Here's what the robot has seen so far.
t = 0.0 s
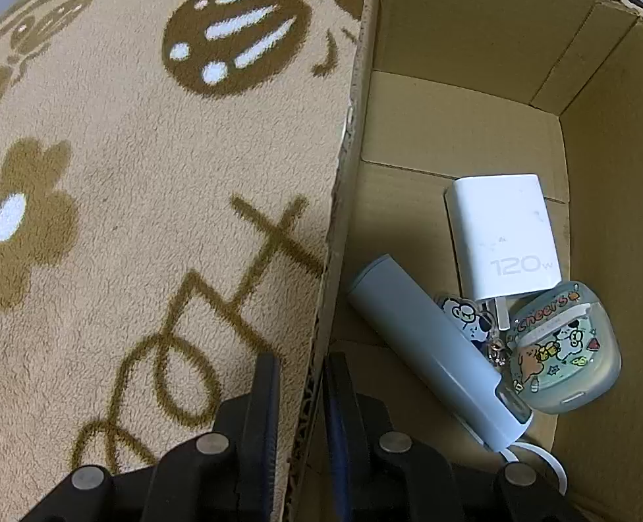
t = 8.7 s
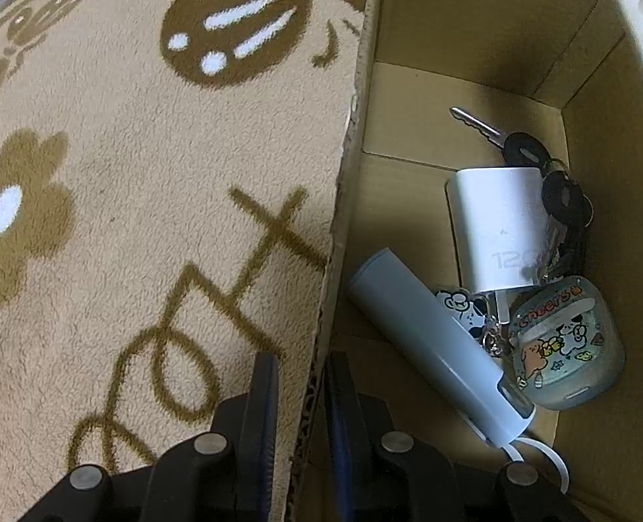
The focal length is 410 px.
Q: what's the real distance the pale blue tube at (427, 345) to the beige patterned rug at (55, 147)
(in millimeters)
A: about 250 mm
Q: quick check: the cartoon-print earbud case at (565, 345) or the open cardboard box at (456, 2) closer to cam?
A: the cartoon-print earbud case
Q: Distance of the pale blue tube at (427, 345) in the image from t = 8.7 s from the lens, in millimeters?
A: about 168 mm
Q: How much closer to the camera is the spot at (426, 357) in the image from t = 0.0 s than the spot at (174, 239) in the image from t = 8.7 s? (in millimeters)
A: 34 mm
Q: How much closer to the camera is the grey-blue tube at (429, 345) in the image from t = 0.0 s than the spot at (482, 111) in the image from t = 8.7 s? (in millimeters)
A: 53 mm
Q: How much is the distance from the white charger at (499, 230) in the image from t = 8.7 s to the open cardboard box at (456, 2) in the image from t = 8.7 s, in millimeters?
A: about 119 mm
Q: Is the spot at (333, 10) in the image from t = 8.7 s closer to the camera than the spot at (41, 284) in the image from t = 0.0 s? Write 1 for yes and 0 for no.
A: 0
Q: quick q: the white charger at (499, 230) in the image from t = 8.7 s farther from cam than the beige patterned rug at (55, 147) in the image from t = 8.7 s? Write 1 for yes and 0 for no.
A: 0
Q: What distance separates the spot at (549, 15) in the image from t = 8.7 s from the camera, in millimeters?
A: about 157 mm
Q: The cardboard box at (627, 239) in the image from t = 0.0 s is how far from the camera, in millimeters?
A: about 155 mm
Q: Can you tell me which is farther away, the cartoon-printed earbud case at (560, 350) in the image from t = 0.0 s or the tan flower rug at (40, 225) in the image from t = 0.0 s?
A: the tan flower rug
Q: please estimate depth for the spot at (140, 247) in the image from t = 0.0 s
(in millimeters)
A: about 207 mm
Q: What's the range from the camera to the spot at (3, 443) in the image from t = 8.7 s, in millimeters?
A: about 169 mm
